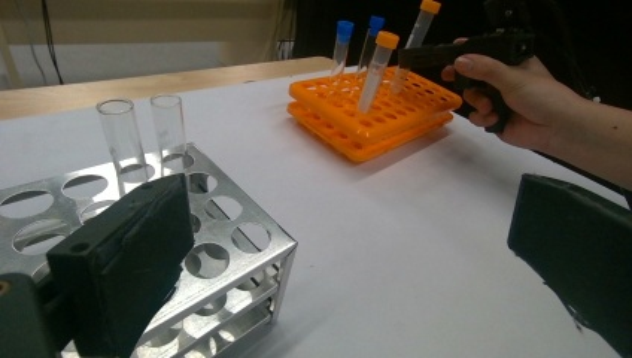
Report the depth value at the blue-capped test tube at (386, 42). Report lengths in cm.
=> 31.4 centimetres
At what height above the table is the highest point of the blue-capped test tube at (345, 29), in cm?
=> 12.5 centimetres
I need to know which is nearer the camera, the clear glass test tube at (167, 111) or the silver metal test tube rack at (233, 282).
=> the silver metal test tube rack
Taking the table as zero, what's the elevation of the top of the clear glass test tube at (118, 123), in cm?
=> 11.2 centimetres
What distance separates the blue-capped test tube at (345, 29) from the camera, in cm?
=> 33.0 centimetres
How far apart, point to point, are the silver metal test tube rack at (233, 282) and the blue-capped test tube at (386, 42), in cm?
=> 27.1 centimetres
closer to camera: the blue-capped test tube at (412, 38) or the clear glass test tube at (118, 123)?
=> the clear glass test tube
